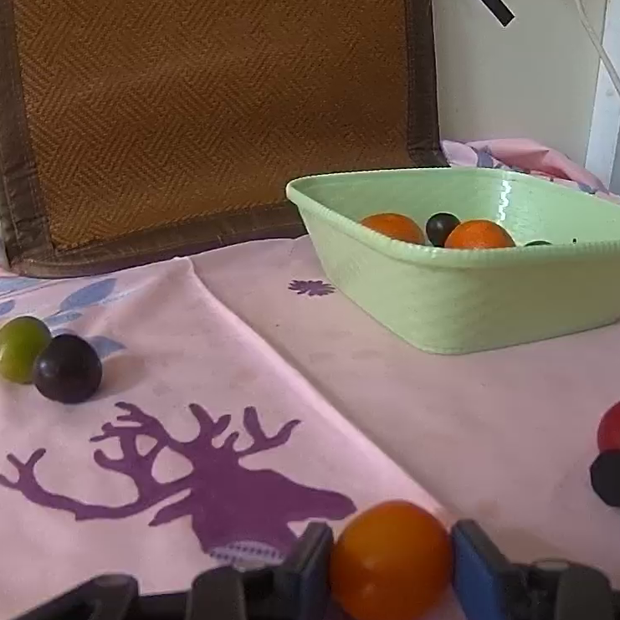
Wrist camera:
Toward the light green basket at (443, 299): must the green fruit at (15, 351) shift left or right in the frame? right
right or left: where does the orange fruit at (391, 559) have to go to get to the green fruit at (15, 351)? left
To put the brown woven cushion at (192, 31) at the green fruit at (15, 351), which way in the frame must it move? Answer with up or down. down
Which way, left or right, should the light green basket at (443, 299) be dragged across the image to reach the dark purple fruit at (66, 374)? left
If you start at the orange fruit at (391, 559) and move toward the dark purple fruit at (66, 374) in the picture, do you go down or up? up
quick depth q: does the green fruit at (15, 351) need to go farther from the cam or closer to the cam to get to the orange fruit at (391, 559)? closer
